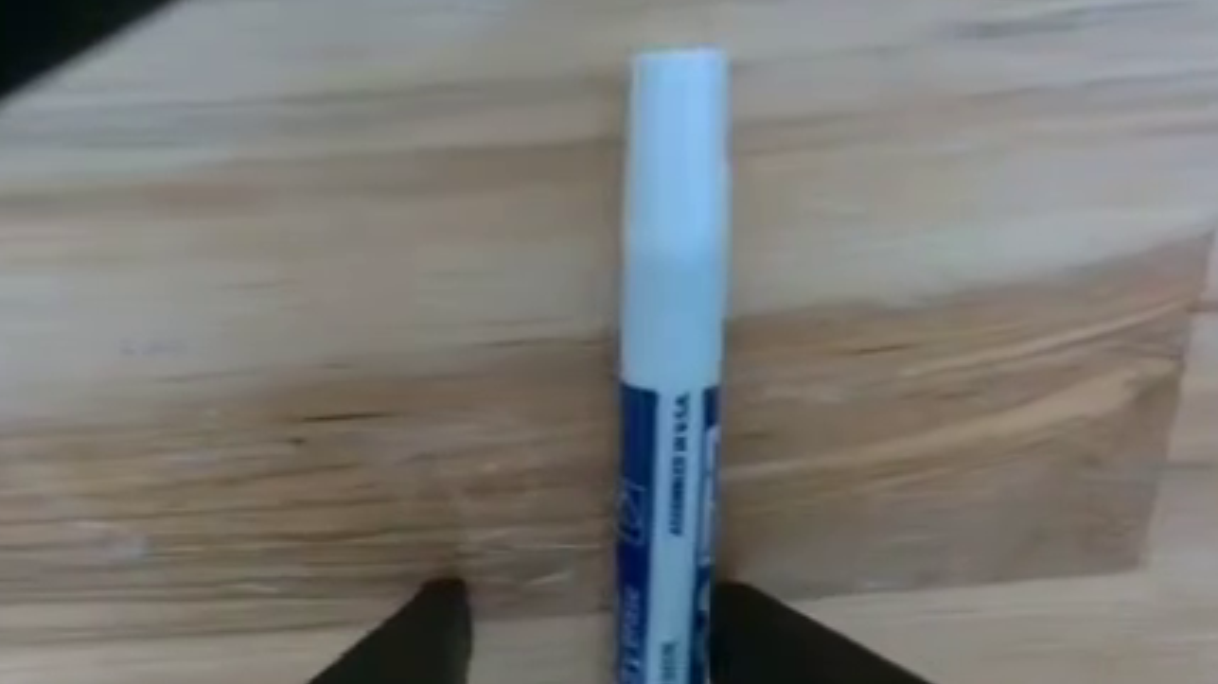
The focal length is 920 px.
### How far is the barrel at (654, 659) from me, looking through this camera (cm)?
about 9.8 centimeters

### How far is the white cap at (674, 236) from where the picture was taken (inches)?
about 3.3 inches

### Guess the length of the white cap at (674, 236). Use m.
about 0.030 meters

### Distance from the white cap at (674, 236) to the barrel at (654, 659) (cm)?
about 4.4 centimeters

